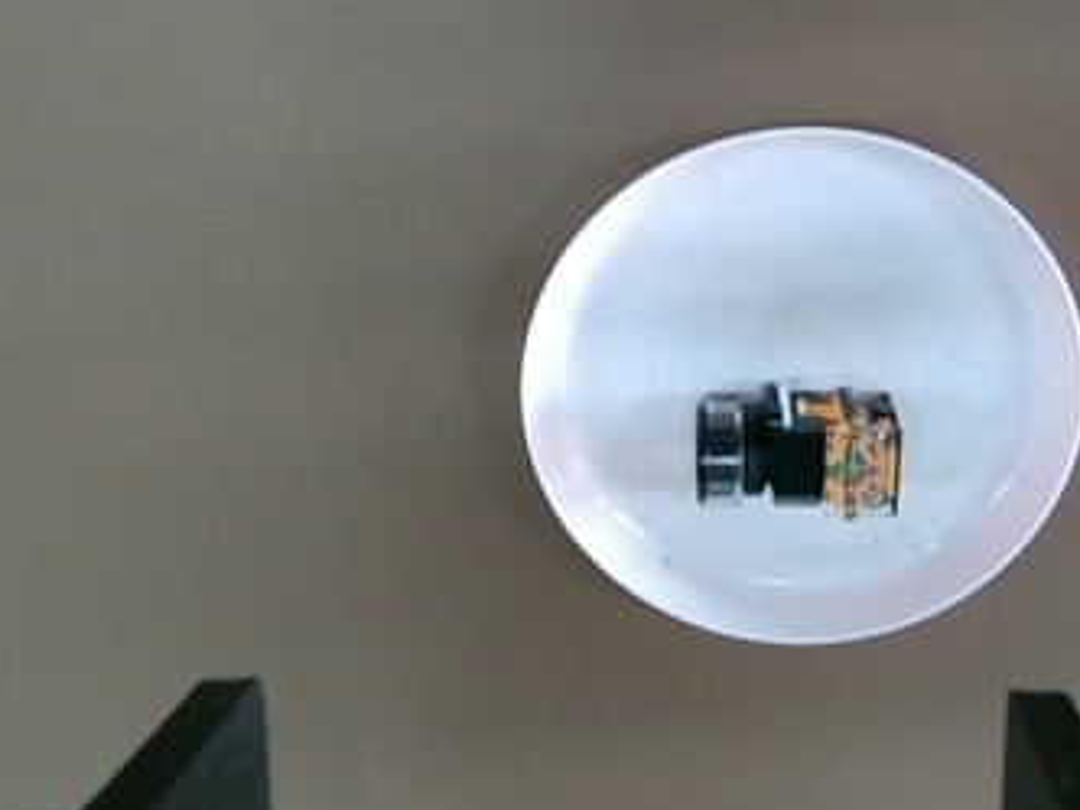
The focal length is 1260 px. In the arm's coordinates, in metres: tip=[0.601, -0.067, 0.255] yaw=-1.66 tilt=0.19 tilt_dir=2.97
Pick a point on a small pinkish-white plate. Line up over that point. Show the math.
Small pinkish-white plate: at (788, 261)
Spot straight below the gripper: (699, 212)
Gap right in the picture ≈ 0.030 m
Gap up in the picture ≈ -0.017 m
Picture right, in the arm's axes = (cos(yaw), sin(yaw)) = (cos(-1.66), sin(-1.66)) = (-0.089, -0.996)
Picture up, in the arm's axes = (-sin(yaw), cos(yaw)) = (0.996, -0.089)
Move = gap right · picture right + gap up · picture up = 0.030 · (-0.089, -0.996) + (-0.017) · (0.996, -0.089) = (-0.020, -0.028) m
Goal = tip + move = (0.601, -0.067) + (-0.020, -0.028) = (0.581, -0.095) m
Length of the move = √((-0.020)² + (-0.028)²) = 0.034 m
Already lined up (within 0.02 m)? 0.034 ≥ 0.02, so no
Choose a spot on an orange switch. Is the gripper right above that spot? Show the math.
Orange switch: at (795, 453)
Spot straight below the gripper: (699, 212)
Gap right in the picture ≈ 0.031 m
Gap up in the picture ≈ -0.074 m
Picture right, in the arm's axes = (cos(yaw), sin(yaw)) = (cos(-1.66), sin(-1.66)) = (-0.089, -0.996)
Picture up, in the arm's axes = (-sin(yaw), cos(yaw)) = (0.996, -0.089)
Move = gap right · picture right + gap up · picture up = 0.031 · (-0.089, -0.996) + (-0.074) · (0.996, -0.089) = (-0.076, -0.024) m
Goal = tip + move = (0.601, -0.067) + (-0.076, -0.024) = (0.525, -0.091) m
Length of the move = √((-0.076)² + (-0.024)²) = 0.080 m
Lined up (within 0.02 m)? 0.080 ≥ 0.02, so no
